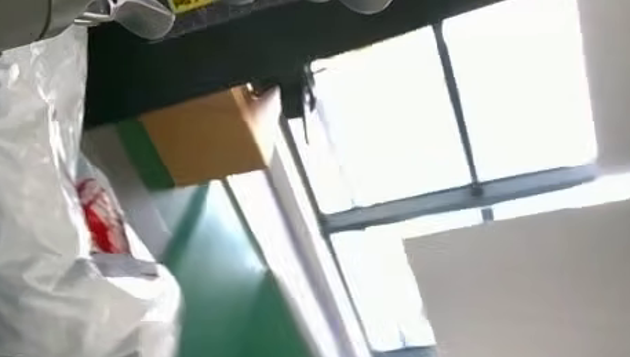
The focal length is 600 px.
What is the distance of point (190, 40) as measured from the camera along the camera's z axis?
17.05 inches

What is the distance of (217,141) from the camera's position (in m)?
0.648

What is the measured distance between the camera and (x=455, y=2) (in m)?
0.410

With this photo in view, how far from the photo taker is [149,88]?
45.6cm

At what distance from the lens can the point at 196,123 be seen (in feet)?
2.081

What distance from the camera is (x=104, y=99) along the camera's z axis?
0.463 m

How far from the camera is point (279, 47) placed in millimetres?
432
